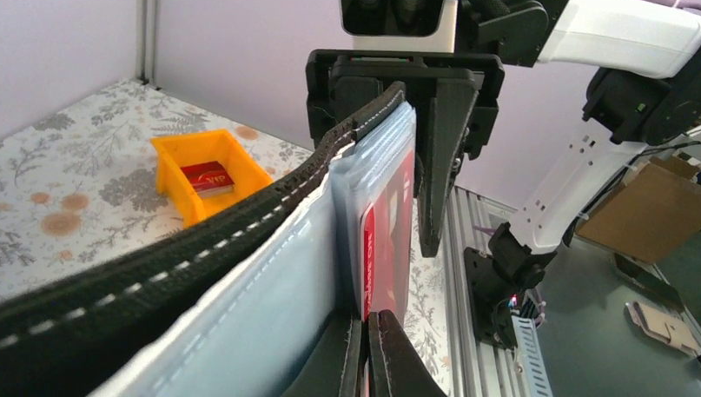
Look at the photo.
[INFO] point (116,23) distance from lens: 68.5 centimetres
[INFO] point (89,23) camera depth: 62.2 centimetres
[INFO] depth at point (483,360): 54.4 centimetres
